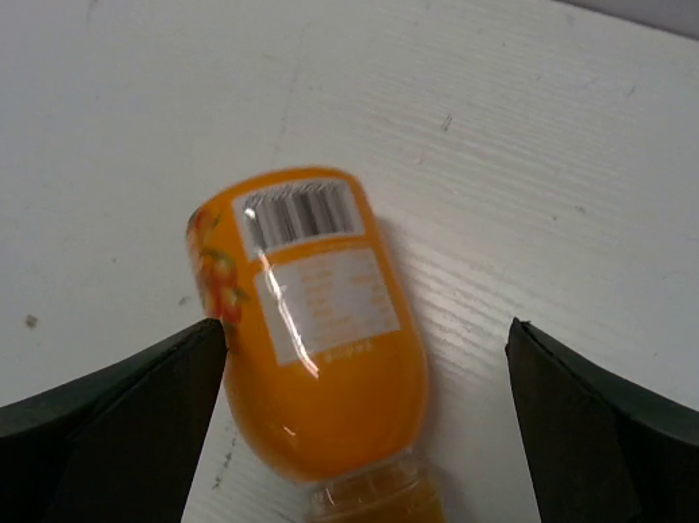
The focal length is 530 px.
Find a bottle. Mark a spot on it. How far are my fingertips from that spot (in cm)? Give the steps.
Where the fingertips would meet: pixel (365, 332), depth ≈ 14.9 cm
Bottle: pixel (325, 367), depth ≈ 14.2 cm
Forward = object depth - fingertip depth = 14.2 - 14.9 = -0.7 cm
Right of the fingertips ≈ -1.0 cm
Down from the fingertips ≈ 0.9 cm
Total distance = √(forward² + right² + down²) = √((-0.7)² + (-1.0)² + 0.9²) = 1.5 cm
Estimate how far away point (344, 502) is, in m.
0.147
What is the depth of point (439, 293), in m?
0.204
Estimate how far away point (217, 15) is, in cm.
24.7
